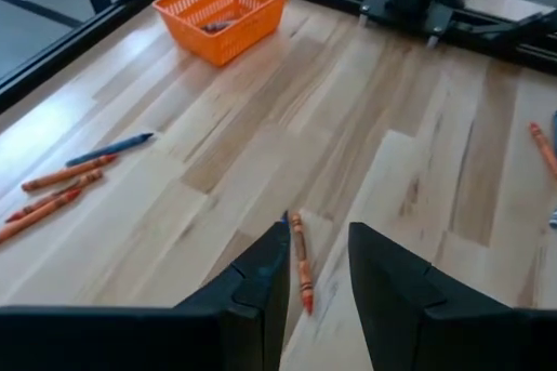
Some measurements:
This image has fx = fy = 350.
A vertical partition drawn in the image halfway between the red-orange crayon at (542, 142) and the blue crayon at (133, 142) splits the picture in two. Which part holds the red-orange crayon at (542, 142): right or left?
Right
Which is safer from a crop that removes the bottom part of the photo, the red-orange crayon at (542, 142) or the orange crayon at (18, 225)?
The red-orange crayon
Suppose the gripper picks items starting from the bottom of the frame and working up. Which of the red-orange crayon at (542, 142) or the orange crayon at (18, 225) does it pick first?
The orange crayon
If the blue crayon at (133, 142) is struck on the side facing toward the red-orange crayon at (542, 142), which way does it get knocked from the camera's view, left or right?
Left
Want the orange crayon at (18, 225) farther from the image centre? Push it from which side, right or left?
Right
